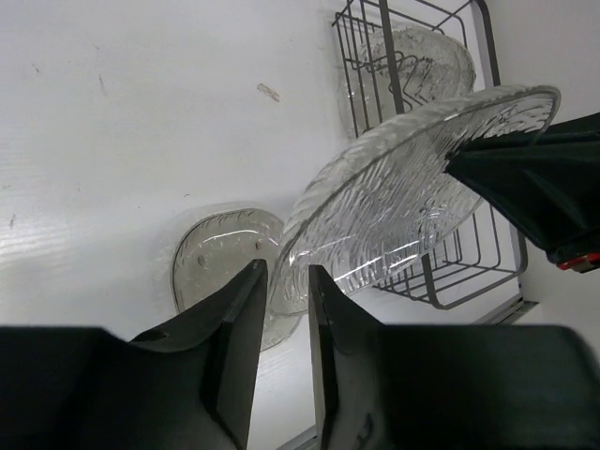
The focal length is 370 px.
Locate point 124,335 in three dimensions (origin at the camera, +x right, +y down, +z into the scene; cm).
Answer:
(-14.7, 8.9, 30.6)

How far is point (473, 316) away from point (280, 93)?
0.503 metres

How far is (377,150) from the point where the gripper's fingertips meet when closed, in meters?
0.062

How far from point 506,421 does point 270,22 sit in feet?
1.574

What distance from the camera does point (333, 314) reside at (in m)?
0.090

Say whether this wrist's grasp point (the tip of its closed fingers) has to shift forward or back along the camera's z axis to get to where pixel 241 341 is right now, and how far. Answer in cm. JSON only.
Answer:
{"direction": "back", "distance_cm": 5.1}

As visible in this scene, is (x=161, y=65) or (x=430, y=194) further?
(x=161, y=65)

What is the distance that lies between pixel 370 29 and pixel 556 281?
64.5 cm

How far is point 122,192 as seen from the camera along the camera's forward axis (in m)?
0.316

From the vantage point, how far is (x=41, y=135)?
284 mm

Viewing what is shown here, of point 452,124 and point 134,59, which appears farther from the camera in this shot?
point 134,59

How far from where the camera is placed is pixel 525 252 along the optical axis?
0.549 metres

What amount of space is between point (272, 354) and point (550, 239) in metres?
0.283

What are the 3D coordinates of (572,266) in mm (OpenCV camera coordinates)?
(149, 21, 199)

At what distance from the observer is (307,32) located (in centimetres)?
46.4

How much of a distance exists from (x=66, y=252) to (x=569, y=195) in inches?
13.38

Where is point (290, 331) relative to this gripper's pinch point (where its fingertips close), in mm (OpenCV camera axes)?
(-5, 97, 256)

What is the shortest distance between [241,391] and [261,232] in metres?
0.298

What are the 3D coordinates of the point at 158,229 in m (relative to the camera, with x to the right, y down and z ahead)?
(-0.127, 0.001, 0.332)

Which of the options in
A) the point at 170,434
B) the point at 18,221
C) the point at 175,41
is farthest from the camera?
the point at 175,41

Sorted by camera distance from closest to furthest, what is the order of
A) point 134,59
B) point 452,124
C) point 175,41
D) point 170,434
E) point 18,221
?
point 170,434
point 452,124
point 18,221
point 134,59
point 175,41

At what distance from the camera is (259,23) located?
420 mm

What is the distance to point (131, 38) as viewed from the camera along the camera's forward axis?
0.332 metres

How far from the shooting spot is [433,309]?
57.1 centimetres

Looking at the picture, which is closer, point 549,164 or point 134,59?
point 549,164

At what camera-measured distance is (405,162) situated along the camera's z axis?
17.3 centimetres

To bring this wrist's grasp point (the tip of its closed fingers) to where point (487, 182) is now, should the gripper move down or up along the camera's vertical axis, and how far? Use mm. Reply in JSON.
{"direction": "up", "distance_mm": 41}
